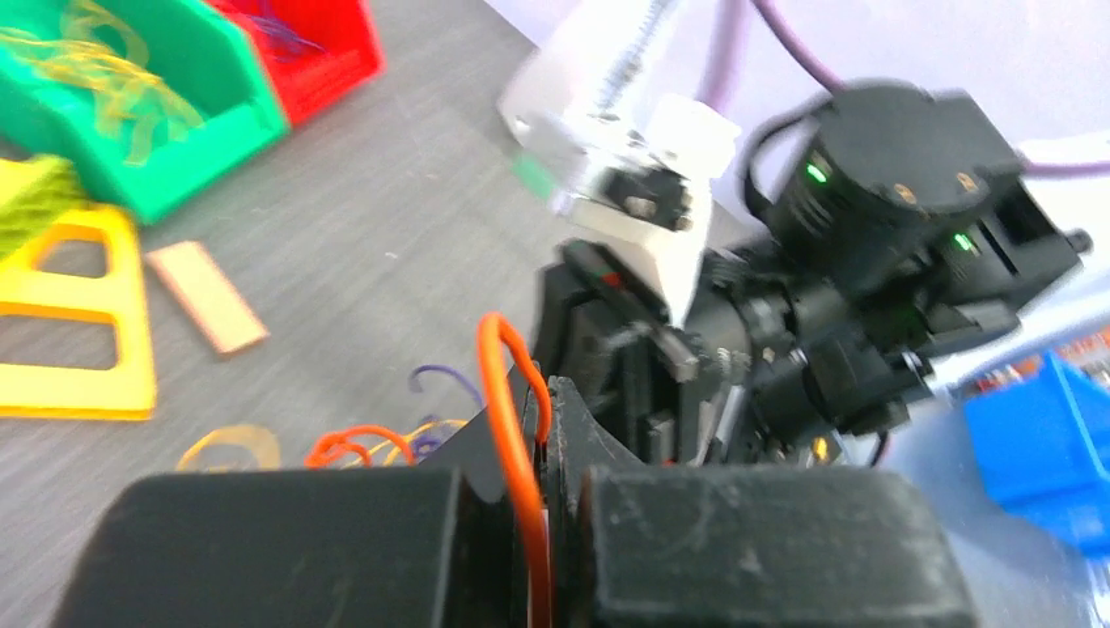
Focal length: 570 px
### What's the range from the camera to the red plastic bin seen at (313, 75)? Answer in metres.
Approx. 0.409 m.

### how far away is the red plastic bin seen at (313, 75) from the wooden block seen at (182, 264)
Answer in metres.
Approx. 0.172 m.

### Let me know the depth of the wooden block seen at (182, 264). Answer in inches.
Approx. 12.9 in.

